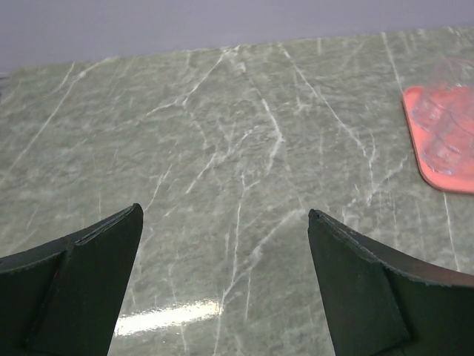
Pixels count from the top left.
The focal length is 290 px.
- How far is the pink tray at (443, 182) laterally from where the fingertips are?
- Right 31.4 cm
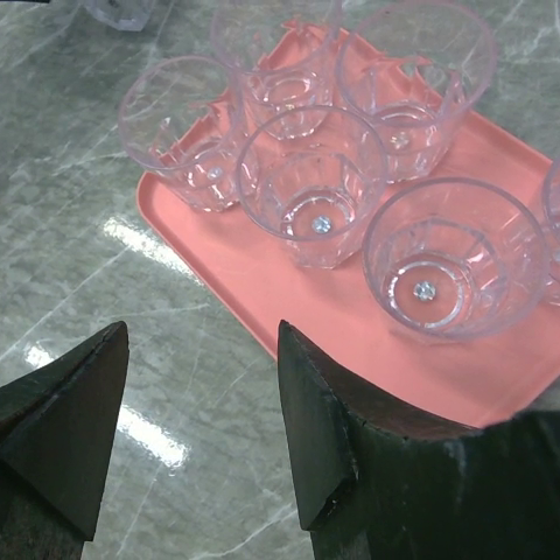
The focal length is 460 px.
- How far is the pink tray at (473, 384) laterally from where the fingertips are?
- Right 16.5 cm
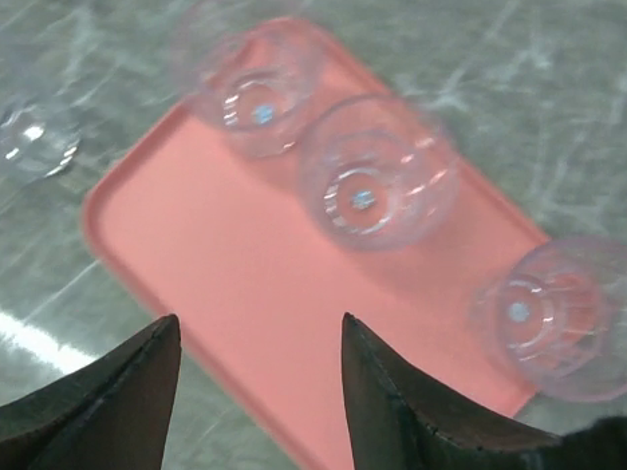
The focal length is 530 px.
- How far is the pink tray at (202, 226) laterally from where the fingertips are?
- Left 4.8 cm
